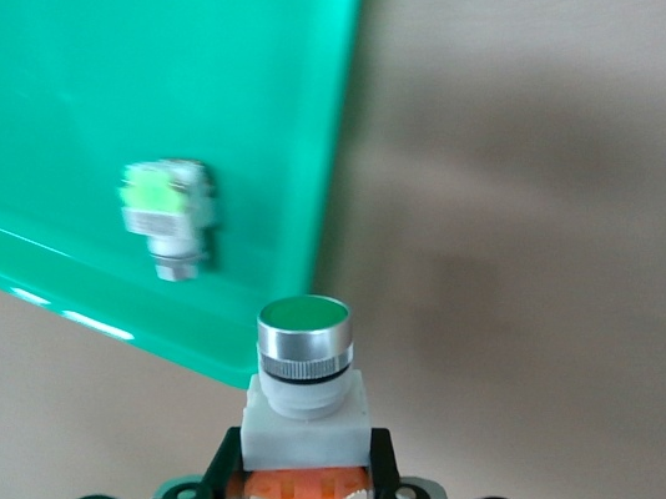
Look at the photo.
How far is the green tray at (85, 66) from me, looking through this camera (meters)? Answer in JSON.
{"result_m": 0.260}

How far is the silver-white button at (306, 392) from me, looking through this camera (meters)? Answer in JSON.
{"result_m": 0.132}

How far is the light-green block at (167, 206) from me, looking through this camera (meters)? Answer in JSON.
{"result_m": 0.239}

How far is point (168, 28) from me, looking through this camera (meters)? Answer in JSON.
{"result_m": 0.235}

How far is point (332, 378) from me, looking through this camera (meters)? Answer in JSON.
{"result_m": 0.134}

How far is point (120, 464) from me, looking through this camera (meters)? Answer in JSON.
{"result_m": 0.416}

